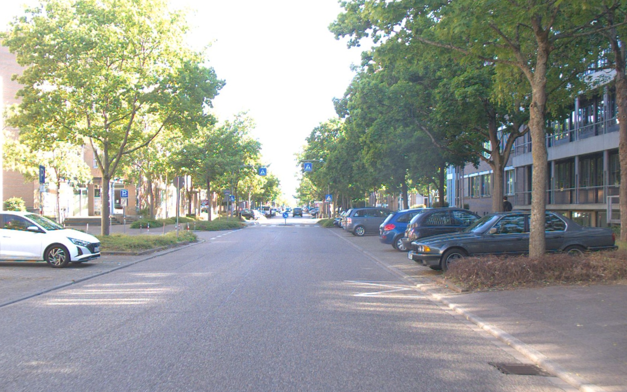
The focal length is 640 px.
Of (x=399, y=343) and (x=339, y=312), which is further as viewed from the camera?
(x=339, y=312)

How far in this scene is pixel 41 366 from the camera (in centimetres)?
635

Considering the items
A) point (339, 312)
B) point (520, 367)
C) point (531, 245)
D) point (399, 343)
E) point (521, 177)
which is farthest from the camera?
point (521, 177)

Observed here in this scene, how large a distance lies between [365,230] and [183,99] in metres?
17.6

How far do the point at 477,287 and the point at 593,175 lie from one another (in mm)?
32624

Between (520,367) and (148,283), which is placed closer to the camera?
(520,367)

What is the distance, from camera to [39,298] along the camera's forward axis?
11713 millimetres

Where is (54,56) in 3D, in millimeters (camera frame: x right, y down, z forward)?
(-10887, -5590, 26946)

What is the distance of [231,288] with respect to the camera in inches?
486

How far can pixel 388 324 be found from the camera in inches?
342

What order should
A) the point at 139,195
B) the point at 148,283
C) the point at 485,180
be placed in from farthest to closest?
1. the point at 139,195
2. the point at 485,180
3. the point at 148,283

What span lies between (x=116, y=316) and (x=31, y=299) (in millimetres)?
3329

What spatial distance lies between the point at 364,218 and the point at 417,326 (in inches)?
1136

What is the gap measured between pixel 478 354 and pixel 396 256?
14.4 meters

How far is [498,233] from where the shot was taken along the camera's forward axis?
15.0m

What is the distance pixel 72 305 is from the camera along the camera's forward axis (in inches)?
421

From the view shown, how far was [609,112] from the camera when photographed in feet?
126

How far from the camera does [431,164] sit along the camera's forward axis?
141ft

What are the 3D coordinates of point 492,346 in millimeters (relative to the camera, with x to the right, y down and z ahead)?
(2093, 1679, 7458)

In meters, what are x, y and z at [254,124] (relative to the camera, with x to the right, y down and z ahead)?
(-6.84, -7.95, 74.91)

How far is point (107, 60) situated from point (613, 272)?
1835 centimetres

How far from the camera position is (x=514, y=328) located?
8.42 metres

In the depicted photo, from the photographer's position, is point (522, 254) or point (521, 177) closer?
point (522, 254)
